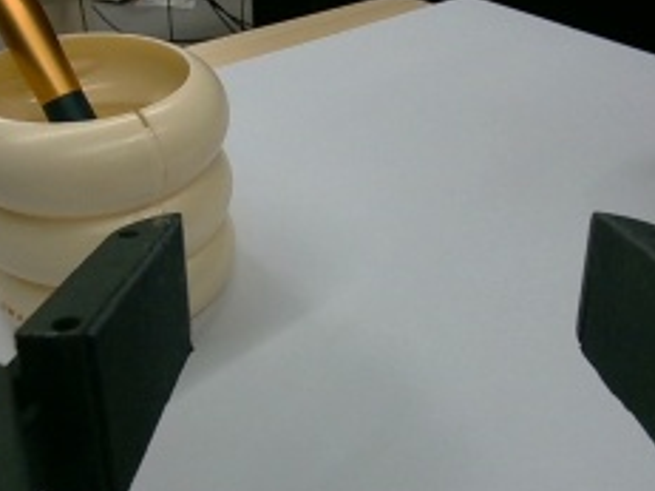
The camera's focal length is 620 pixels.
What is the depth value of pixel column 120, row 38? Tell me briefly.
The depth is 25.4 centimetres.

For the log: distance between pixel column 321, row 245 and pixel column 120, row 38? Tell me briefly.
My estimate is 13.3 centimetres.

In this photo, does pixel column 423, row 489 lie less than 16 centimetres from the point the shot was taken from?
No

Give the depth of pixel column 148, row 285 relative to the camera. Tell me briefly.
8.2 centimetres or so.

